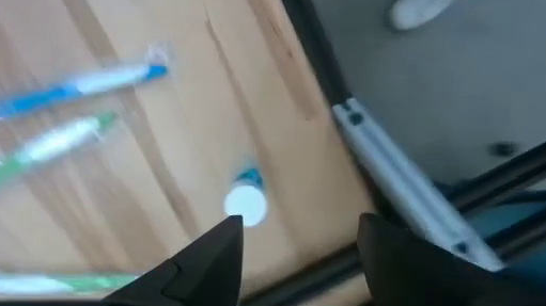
Q1. I need to center on the white cap at (246, 199). Shift left or right?
A1. left

Q2. Moving forward 98mm along where it's aimed, does the hand stay short of the white cap at (246, 199)?
A2. no

